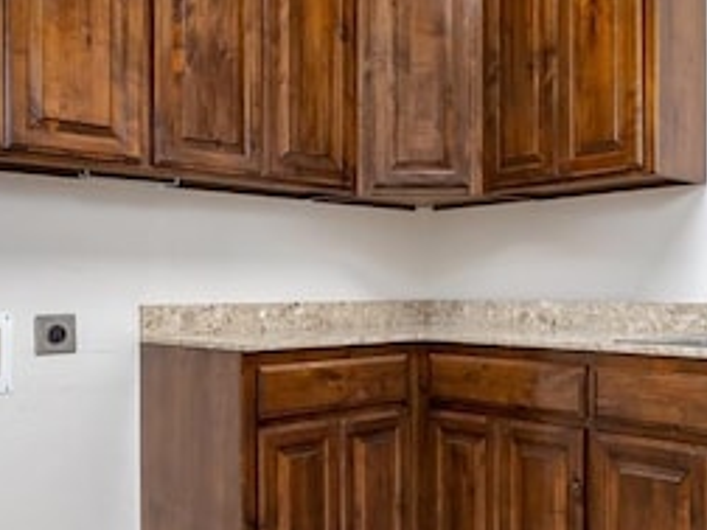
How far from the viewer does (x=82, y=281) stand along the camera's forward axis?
2.67 m

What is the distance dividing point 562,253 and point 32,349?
1751 millimetres

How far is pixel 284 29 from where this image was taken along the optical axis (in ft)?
9.15

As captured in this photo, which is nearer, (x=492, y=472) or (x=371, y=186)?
(x=492, y=472)

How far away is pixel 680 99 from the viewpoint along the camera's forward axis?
8.11 ft

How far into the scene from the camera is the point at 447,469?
8.39ft

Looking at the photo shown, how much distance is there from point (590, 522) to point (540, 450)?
10.0 inches

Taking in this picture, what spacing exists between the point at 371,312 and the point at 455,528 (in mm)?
1047

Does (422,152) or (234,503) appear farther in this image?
(422,152)

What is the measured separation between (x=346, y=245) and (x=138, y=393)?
98 centimetres

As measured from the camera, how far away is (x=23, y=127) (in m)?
2.27

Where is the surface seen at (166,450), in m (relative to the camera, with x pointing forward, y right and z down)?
(2.58, -0.56, 0.57)

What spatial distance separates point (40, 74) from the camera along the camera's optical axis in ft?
7.57

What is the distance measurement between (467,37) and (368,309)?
1059 mm

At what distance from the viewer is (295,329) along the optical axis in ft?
10.1

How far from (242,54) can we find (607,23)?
3.55 feet

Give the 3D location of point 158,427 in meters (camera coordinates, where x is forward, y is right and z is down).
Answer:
(2.63, -0.59, 0.51)

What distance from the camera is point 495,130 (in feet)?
9.33

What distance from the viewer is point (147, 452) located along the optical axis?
2.69 m

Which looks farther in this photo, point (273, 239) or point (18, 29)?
point (273, 239)

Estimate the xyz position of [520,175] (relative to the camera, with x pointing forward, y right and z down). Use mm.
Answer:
(2747, 552, -283)
